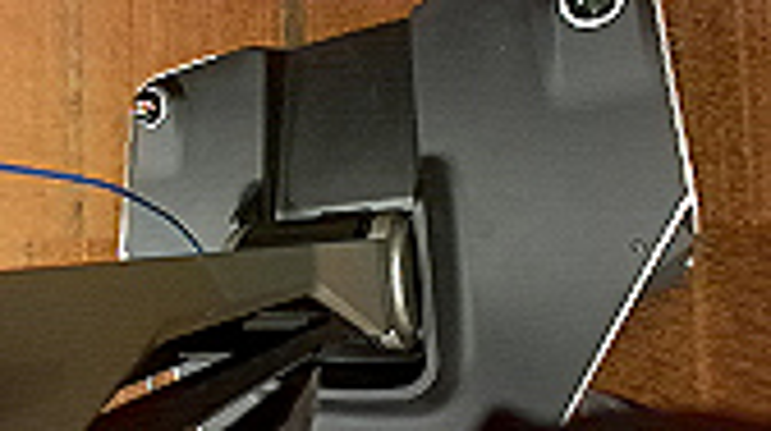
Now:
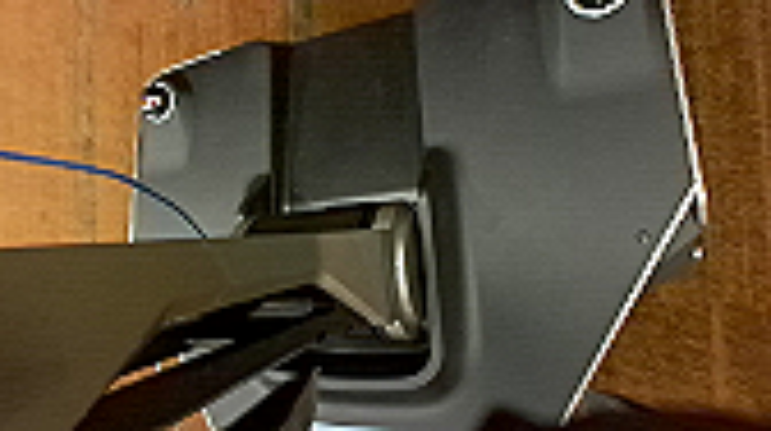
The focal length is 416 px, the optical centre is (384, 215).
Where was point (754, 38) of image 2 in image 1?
out of view
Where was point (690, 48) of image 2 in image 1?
out of view
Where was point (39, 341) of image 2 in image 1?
on the gripper
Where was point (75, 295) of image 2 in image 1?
on the gripper
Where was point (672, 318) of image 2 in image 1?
hidden
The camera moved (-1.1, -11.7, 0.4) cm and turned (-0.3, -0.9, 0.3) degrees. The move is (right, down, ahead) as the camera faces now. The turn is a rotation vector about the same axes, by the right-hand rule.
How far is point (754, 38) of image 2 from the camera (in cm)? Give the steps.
Same point in image 1: out of view, so can't triangulate
Depth by eye ~ 55.9 cm
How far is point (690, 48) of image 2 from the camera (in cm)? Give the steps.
Same point in image 1: out of view, so can't triangulate
Depth by eye ~ 58.3 cm
